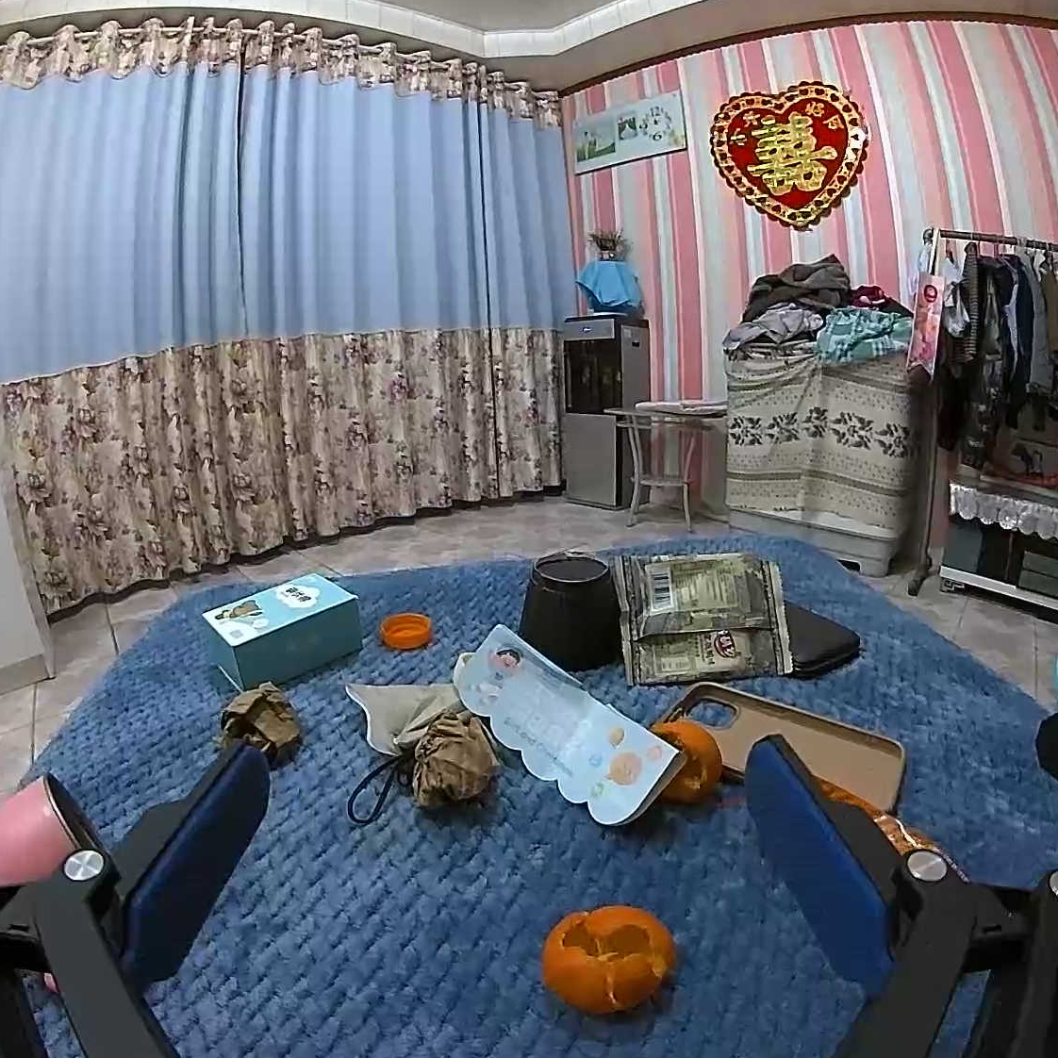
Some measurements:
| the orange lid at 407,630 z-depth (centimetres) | 46.7 |
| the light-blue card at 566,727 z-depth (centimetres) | 31.3 |
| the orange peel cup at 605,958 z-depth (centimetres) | 16.6 |
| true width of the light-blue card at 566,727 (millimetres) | 55 |
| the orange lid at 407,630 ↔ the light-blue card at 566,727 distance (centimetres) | 19.4 |
